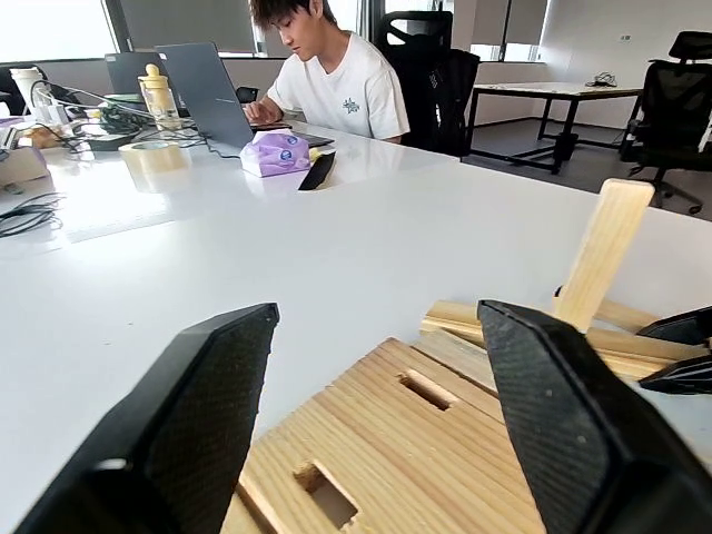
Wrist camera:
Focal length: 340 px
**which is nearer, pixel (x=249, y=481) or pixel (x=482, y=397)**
pixel (x=249, y=481)

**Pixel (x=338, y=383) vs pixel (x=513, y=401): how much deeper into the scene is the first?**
14.1 cm

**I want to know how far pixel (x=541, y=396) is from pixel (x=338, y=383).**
16.6 cm

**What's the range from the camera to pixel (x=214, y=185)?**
62.9 cm

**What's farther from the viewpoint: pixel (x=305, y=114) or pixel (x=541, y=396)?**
pixel (x=305, y=114)

